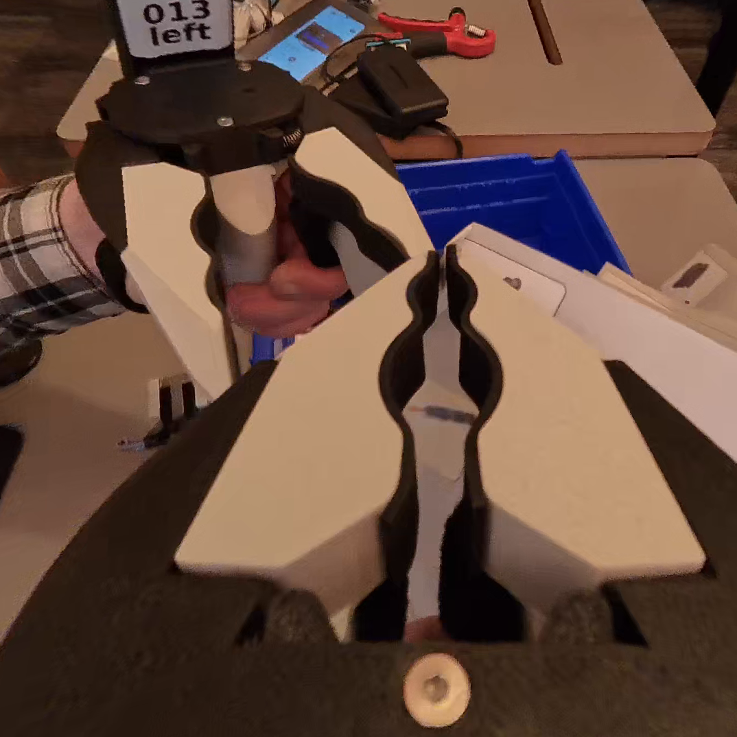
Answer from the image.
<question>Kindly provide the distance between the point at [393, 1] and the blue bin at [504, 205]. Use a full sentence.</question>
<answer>A string stretched from the point at [393, 1] to the blue bin at [504, 205] would measure 19.0 inches.</answer>
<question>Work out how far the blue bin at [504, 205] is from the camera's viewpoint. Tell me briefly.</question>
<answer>The blue bin at [504, 205] sits 20.1 inches from the camera.</answer>
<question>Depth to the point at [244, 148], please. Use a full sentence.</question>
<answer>The point at [244, 148] appears at a camera distance of 8.4 inches.</answer>
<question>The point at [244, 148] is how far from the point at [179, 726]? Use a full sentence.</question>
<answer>Measured point to point, the point at [179, 726] and the point at [244, 148] are 7.9 inches apart.</answer>
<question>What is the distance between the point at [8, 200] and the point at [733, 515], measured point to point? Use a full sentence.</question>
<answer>The segment joining the point at [8, 200] and the point at [733, 515] has a length of 14.5 inches.</answer>
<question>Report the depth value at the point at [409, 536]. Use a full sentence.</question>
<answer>The range from the camera to the point at [409, 536] is 3.1 inches.</answer>
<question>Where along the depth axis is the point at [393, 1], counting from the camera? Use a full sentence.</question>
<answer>From where the picture was taken, the point at [393, 1] is about 30.5 inches away.</answer>
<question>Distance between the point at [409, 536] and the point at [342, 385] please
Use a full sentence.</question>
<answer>The estimated distance from the point at [342, 385] to the point at [409, 536] is 1.0 inches.</answer>
